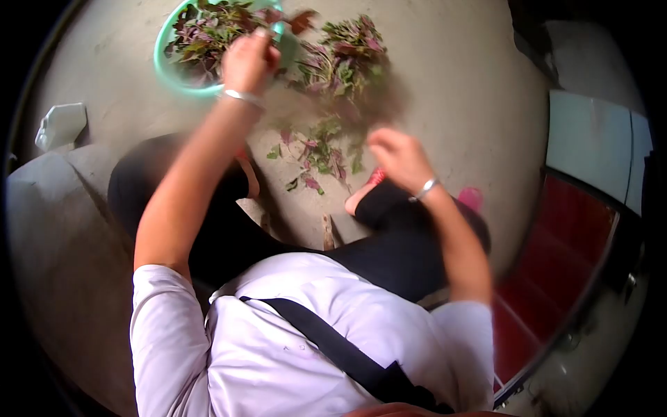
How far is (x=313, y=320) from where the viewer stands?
0.619ft

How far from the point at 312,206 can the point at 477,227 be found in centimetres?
80.9

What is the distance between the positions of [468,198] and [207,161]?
3.258ft

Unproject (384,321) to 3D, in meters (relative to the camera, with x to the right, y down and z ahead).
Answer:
(0.054, 0.117, 0.190)

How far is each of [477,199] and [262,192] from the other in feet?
3.062

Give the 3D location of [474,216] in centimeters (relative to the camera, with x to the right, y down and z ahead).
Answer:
(69.8, 5.2, 87.2)

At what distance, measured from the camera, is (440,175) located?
2.512 ft

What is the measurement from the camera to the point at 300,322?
0.595 ft

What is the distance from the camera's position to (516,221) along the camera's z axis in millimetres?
950

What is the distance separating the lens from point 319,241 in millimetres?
738

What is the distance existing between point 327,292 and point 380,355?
95 millimetres

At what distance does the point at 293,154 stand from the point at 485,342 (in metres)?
0.619

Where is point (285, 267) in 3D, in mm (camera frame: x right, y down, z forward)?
(-67, 88, 294)

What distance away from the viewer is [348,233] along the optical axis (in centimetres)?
75.5

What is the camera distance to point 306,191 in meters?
0.663

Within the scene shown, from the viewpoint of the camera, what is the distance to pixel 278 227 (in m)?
0.690

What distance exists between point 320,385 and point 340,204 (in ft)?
2.004

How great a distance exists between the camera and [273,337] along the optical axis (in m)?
0.149
